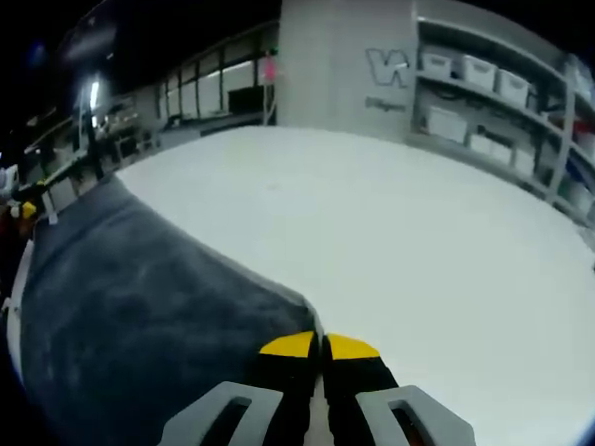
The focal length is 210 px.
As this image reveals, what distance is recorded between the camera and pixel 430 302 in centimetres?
13.0

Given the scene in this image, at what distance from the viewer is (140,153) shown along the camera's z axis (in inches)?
112.63

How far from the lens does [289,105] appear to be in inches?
95.80

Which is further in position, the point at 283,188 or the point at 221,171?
the point at 221,171

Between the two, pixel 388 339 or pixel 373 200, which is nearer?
pixel 388 339

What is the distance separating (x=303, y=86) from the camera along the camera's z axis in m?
2.24

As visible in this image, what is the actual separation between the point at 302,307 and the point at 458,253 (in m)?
0.17

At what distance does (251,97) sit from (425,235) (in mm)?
3731

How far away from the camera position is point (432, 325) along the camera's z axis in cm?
11.3

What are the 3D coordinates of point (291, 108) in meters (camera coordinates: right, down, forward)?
(-0.097, -1.466, 2.446)

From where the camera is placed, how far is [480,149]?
1320mm

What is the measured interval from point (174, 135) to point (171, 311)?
265.2 centimetres

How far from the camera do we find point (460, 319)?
11.2 cm

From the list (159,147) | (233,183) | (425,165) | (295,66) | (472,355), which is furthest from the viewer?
(159,147)

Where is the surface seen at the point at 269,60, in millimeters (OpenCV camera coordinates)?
(-390, -2048, 2090)

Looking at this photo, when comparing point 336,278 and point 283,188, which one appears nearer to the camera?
point 336,278

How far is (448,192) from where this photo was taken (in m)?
0.31

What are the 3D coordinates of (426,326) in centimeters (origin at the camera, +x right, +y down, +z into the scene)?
(8.7, 7.0, 11.3)

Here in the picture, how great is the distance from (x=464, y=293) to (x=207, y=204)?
0.30 metres

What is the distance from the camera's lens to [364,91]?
201.0 cm

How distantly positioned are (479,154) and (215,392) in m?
2.18

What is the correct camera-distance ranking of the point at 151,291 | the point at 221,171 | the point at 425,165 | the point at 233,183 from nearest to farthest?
the point at 151,291
the point at 233,183
the point at 221,171
the point at 425,165

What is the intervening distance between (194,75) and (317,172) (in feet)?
17.80
